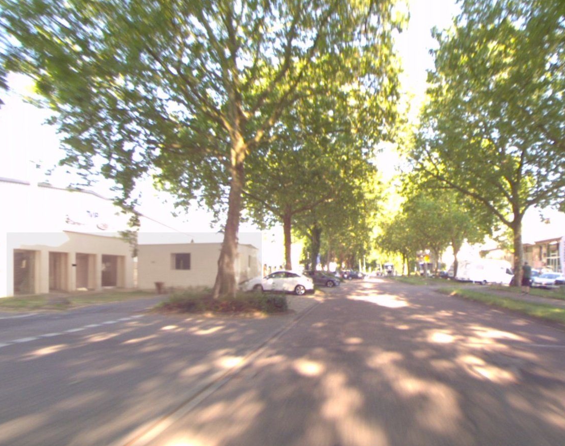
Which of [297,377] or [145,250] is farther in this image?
[145,250]

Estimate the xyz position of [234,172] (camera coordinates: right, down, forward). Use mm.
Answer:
(-1465, -1677, 16848)

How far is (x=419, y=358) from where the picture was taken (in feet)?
29.7

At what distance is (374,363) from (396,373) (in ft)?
3.11

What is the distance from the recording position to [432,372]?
769cm

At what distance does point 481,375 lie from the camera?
7352 millimetres

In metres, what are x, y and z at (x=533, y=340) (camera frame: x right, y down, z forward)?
(7.12, 3.29, 11.72)

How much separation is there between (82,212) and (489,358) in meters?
28.8

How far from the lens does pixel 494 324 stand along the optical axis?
1577 centimetres

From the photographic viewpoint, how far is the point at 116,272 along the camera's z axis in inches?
1411

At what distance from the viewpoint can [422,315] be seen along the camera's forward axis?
19130mm

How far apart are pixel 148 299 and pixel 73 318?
629cm

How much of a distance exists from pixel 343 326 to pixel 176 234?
1390 inches

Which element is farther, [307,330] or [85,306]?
[85,306]

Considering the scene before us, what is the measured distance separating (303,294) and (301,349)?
16.9 meters

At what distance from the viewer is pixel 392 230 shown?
212 feet

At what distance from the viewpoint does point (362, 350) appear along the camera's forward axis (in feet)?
34.6

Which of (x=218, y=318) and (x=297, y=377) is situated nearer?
(x=297, y=377)

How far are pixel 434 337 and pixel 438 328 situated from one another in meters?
2.46

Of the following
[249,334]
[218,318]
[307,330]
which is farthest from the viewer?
[218,318]

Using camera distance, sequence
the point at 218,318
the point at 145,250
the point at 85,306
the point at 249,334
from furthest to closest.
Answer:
the point at 145,250 → the point at 85,306 → the point at 218,318 → the point at 249,334

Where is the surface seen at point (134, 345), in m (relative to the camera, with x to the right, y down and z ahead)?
(-3.04, 2.66, 10.31)

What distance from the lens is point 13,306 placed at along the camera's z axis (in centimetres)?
1606
